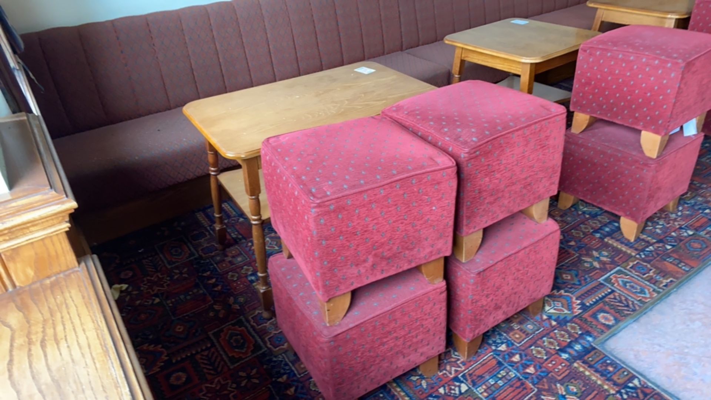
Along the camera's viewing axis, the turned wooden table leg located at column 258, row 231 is 2.31 m out.
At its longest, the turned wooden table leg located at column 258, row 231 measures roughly 0.54 m.
